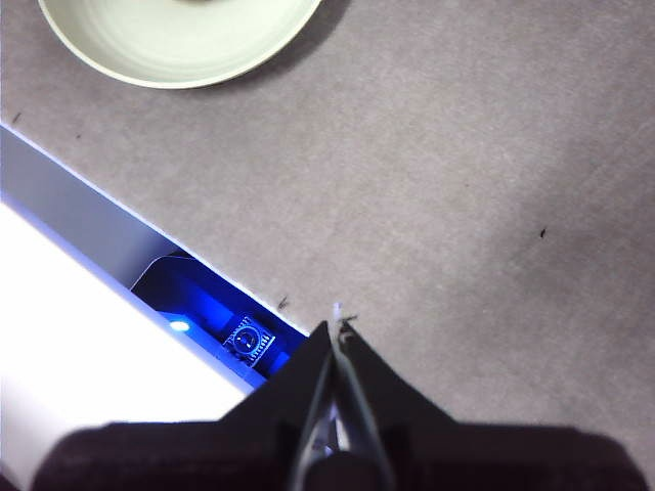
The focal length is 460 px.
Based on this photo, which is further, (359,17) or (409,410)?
(359,17)

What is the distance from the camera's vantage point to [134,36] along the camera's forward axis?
30.8cm

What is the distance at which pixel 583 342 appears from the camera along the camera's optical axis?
0.27 meters

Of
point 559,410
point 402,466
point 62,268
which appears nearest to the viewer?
point 402,466

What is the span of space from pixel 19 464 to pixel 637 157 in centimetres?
42.3

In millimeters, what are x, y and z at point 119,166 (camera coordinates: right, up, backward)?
(-140, 50, -301)

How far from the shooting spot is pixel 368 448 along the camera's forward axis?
8.1cm

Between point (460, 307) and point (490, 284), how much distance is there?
0.02 m

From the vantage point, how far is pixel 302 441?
0.08m

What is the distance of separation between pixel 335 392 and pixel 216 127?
23.0 cm

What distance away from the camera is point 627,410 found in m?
0.27

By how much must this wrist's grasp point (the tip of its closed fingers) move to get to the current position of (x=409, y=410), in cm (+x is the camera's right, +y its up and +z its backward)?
(1.4, -0.4, 5.0)

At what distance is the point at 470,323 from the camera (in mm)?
276

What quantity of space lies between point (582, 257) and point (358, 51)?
0.19 metres

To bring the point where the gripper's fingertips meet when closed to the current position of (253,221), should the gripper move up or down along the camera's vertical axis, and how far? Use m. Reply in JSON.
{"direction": "up", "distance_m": 0.040}

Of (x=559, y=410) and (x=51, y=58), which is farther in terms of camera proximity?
(x=51, y=58)

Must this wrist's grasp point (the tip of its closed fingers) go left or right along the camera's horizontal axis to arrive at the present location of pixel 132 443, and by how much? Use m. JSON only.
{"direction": "left", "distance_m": 0.024}

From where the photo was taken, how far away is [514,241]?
280mm

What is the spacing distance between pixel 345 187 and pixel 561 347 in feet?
0.52

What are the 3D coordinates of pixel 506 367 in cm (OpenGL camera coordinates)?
(10.0, -7.3, -27.2)

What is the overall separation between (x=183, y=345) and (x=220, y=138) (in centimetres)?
13.2

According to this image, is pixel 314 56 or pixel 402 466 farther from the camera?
pixel 314 56

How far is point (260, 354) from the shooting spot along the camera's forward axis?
829 mm

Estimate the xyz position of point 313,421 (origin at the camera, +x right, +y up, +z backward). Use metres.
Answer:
(-0.004, -0.035, -0.090)

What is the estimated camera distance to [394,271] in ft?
0.93

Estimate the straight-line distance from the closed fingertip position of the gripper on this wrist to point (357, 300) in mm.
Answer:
149

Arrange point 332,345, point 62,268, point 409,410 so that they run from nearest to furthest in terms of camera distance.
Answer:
1. point 409,410
2. point 332,345
3. point 62,268
